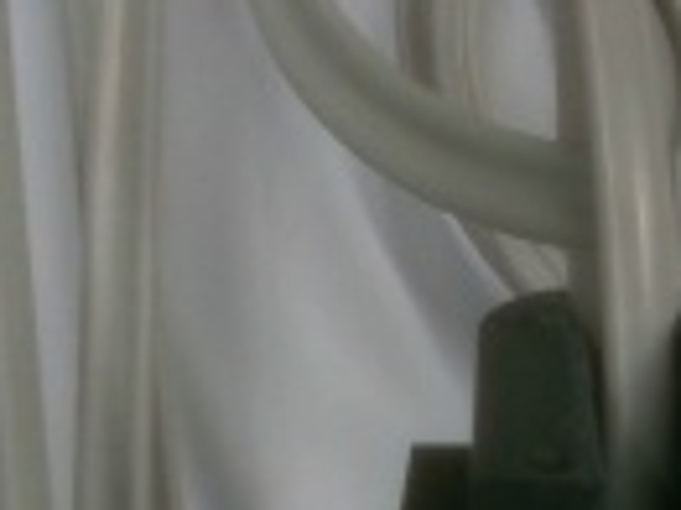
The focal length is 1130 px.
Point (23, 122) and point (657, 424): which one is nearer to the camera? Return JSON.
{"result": "point (657, 424)"}

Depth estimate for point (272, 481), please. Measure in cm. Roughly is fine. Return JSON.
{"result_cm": 20}

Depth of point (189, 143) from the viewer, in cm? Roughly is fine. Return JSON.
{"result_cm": 22}

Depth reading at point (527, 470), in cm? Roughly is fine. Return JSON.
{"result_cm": 7}

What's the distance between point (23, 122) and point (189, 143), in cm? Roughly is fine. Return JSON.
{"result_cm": 3}

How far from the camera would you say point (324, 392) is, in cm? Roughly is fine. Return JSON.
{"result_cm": 21}

